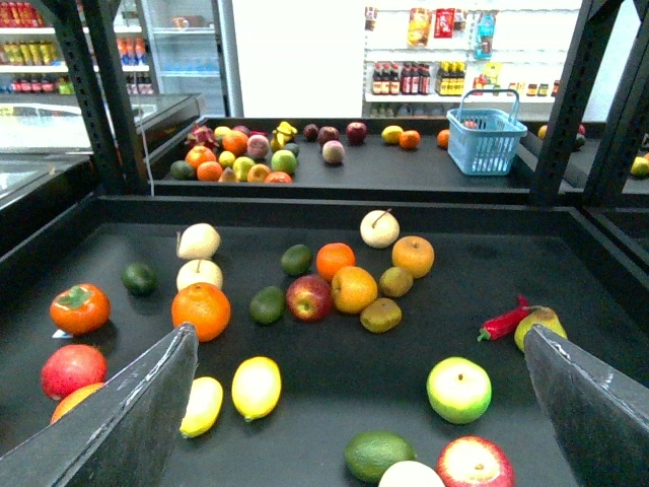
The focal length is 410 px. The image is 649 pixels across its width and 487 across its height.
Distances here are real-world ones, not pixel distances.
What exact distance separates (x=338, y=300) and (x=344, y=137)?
1181mm

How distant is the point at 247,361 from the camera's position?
1.875 feet

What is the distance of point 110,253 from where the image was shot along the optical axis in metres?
0.926

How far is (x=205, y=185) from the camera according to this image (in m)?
1.121

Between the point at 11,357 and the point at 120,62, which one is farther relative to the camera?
the point at 120,62

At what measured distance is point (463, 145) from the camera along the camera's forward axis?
1375 millimetres

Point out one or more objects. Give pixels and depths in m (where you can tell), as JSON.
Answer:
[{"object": "chili", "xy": [505, 322], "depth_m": 0.687}, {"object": "small plain-yellow oval lemon", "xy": [258, 387], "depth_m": 0.537}, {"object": "pear", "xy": [542, 325]}, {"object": "orange", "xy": [202, 309], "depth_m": 0.643}]

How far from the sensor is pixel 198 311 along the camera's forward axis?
640 mm

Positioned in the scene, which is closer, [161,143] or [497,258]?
[497,258]

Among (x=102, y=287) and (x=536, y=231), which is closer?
(x=102, y=287)

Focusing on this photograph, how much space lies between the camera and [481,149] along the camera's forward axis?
1.340m

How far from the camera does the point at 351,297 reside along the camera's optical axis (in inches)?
28.02

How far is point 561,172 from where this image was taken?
0.966m

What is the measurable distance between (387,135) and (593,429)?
172.3cm

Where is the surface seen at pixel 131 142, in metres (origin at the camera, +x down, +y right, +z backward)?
(-0.264, -0.483, -1.002)

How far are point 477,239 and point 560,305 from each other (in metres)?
0.266

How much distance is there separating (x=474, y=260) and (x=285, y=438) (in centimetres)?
58.0

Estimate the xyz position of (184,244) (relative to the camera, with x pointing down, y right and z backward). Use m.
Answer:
(-0.009, -0.303, -0.868)
